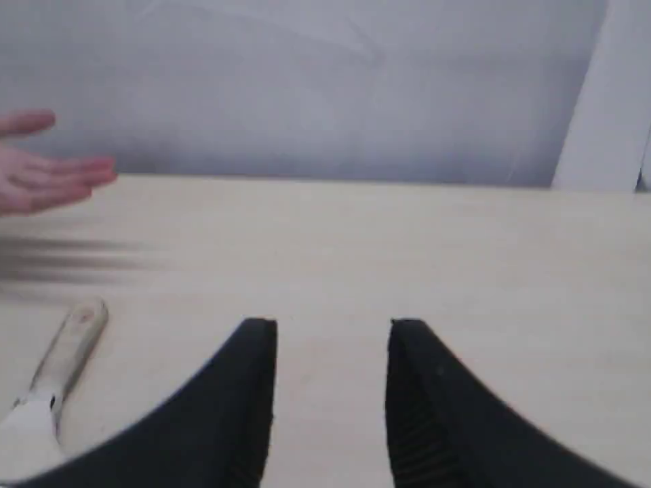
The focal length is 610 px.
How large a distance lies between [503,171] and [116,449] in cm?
72.8

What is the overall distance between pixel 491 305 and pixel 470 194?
234mm

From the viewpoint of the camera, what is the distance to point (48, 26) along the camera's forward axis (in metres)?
0.646

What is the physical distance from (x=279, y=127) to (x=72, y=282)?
0.311 meters

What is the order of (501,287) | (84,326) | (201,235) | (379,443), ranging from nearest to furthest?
1. (379,443)
2. (84,326)
3. (501,287)
4. (201,235)

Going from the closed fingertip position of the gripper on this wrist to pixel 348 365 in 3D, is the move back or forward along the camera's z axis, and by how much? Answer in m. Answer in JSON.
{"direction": "forward", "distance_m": 0.306}

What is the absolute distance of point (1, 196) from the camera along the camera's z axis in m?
0.432

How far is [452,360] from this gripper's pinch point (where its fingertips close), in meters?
0.031

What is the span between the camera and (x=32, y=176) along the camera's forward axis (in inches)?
17.57

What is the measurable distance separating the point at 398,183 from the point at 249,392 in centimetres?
67.6

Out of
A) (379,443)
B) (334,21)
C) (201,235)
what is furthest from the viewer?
(334,21)

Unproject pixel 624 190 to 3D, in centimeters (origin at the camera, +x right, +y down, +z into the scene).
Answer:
(36.1, -6.4, 73.7)

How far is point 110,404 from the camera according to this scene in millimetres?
383

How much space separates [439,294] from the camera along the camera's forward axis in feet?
1.686

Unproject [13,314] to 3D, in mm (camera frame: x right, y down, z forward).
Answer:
(-235, 53, 459)

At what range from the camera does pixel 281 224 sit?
24.21 inches

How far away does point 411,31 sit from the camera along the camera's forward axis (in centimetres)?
65.7

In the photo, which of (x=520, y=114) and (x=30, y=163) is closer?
(x=30, y=163)

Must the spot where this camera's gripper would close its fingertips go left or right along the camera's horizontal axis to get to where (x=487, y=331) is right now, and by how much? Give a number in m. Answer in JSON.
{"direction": "right", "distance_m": 0.124}

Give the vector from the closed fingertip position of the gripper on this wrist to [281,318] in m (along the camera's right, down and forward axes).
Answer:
(-0.036, 0.035, 0.351)

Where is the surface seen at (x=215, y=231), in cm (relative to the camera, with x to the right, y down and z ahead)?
(-10.8, -1.2, 59.2)

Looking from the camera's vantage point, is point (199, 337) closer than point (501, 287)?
Yes

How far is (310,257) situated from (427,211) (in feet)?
0.556

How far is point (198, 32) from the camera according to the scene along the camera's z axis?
2.141 ft

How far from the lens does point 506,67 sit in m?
0.680

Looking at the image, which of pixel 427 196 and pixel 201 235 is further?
pixel 427 196

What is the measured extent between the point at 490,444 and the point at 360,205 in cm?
59.6
